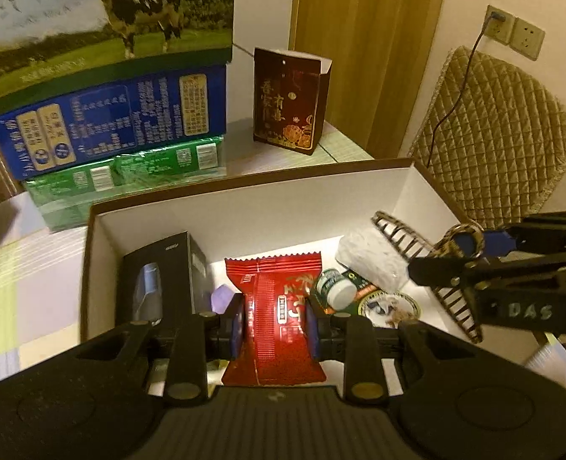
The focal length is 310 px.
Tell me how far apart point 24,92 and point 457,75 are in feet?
2.915

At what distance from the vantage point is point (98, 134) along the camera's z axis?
0.293 metres

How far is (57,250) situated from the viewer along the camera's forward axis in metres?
0.339

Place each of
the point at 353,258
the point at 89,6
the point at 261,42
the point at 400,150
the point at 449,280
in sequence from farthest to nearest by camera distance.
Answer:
the point at 400,150, the point at 261,42, the point at 353,258, the point at 89,6, the point at 449,280

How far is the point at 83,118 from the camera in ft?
0.892

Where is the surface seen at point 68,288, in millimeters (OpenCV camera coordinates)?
(-255, 71, 307)

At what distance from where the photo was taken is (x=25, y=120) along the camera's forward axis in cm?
23.7

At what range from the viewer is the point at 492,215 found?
71.2 cm

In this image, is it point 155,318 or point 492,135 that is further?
point 492,135

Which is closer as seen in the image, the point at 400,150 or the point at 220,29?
the point at 220,29

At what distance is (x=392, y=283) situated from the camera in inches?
12.72

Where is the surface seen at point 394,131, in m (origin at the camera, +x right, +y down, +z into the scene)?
(0.357, -0.313, 0.921)

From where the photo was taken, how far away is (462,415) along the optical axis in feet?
0.154

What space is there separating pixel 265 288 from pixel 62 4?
29.9cm

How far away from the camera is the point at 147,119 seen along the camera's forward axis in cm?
30.7

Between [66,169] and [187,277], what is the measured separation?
0.210 metres

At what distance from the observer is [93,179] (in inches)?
12.74

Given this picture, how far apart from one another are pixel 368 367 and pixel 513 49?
87.3 centimetres

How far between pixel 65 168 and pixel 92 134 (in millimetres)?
59

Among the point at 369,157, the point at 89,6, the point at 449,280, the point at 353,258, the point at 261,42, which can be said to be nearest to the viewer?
the point at 449,280

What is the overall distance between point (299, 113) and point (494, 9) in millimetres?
651

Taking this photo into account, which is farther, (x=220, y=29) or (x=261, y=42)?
(x=261, y=42)

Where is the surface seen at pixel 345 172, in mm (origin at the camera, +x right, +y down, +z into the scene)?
(64, -59, 314)
